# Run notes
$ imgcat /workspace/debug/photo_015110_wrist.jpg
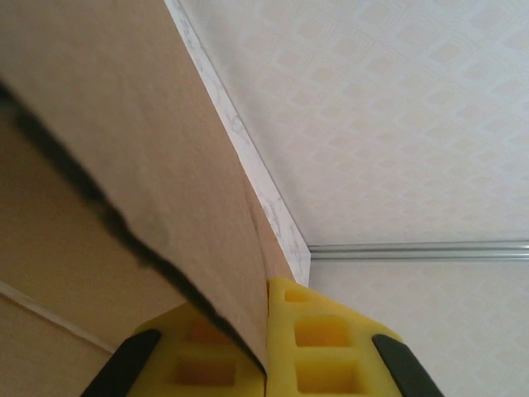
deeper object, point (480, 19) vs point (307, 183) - point (307, 183)
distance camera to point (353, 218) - 70.5 cm
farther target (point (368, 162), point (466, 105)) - point (368, 162)
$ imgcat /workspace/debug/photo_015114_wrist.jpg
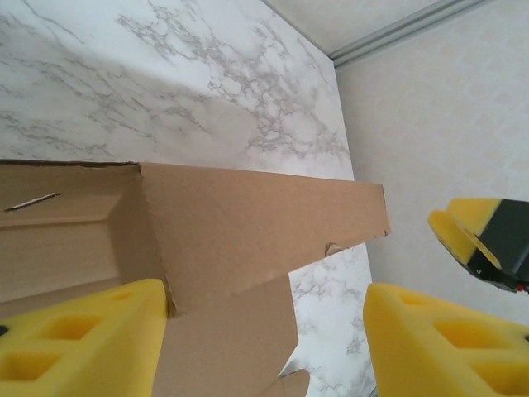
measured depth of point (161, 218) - 11.3 cm
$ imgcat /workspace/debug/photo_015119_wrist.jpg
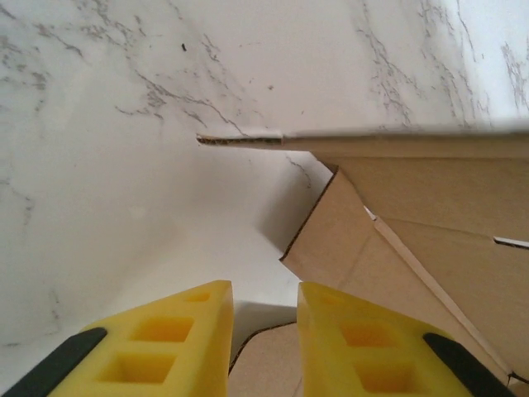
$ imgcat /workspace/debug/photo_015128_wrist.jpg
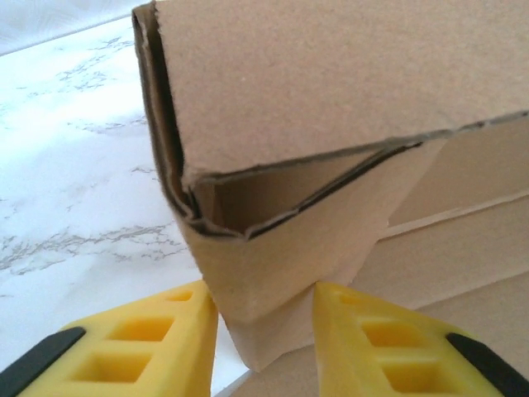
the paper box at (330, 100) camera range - 5.2 cm
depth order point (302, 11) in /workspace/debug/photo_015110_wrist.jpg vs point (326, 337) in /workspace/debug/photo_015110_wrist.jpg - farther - point (302, 11) in /workspace/debug/photo_015110_wrist.jpg
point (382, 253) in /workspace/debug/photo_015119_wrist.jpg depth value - 15.6 cm
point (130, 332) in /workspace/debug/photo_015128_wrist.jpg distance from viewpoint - 7.1 cm
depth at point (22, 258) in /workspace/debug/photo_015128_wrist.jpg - 20.5 cm
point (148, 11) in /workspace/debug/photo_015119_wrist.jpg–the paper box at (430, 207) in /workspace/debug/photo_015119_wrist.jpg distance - 11.3 cm
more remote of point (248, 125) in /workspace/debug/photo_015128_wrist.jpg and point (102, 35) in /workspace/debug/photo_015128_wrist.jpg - point (102, 35) in /workspace/debug/photo_015128_wrist.jpg
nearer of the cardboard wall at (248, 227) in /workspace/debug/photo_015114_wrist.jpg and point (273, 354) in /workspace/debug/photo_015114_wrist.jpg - the cardboard wall at (248, 227) in /workspace/debug/photo_015114_wrist.jpg
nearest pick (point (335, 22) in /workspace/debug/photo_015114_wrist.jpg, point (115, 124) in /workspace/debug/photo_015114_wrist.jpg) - point (115, 124) in /workspace/debug/photo_015114_wrist.jpg
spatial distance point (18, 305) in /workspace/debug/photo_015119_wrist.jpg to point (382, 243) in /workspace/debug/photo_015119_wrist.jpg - 14.1 cm
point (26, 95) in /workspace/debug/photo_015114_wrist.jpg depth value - 22.7 cm
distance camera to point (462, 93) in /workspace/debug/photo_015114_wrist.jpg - 65.8 cm
